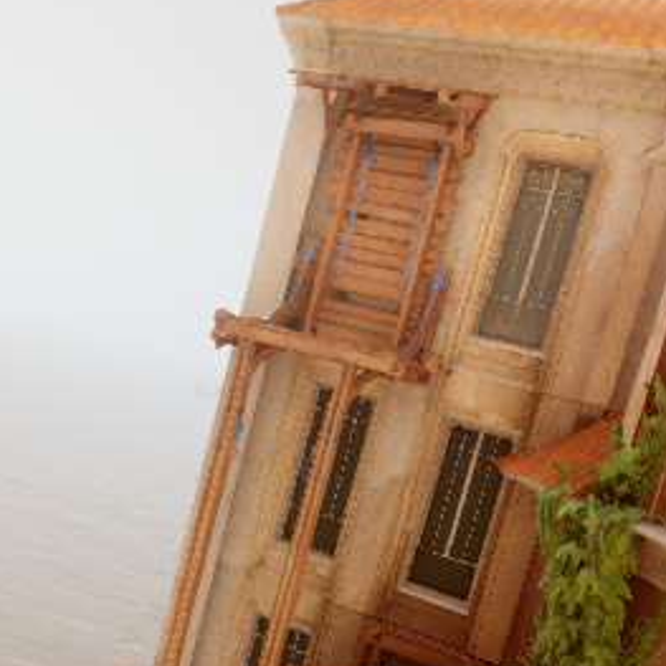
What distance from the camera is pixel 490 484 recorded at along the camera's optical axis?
38.3ft

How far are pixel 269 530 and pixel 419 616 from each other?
9.22ft

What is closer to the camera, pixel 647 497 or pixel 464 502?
pixel 647 497

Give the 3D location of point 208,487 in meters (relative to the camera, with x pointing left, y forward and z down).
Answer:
(1.76, 11.35, 2.25)

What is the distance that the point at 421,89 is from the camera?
35.6 feet

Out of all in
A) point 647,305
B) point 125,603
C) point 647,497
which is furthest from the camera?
point 125,603

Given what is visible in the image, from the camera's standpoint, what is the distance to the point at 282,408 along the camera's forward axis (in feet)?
41.8

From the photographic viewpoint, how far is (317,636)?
472 inches

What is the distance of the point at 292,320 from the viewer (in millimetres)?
12719

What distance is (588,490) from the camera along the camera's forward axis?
8.57 m

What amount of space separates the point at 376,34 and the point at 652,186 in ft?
14.9

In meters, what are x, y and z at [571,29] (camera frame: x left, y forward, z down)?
(-3.16, 11.63, -3.85)

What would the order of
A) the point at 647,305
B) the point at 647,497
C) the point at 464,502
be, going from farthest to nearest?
the point at 464,502 > the point at 647,305 > the point at 647,497

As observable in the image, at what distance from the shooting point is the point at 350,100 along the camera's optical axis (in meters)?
12.9

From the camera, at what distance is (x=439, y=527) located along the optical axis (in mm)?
11848

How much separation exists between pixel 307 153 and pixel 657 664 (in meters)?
9.01

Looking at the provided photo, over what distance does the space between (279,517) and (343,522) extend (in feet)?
3.65

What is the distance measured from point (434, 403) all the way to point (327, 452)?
204 cm

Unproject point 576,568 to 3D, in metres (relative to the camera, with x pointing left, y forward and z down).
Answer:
(-2.57, 8.17, 2.51)

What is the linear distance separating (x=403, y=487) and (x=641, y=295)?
4.18m

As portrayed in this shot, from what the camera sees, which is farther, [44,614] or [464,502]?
[44,614]

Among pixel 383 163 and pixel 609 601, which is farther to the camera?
pixel 383 163

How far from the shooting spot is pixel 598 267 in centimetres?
1121
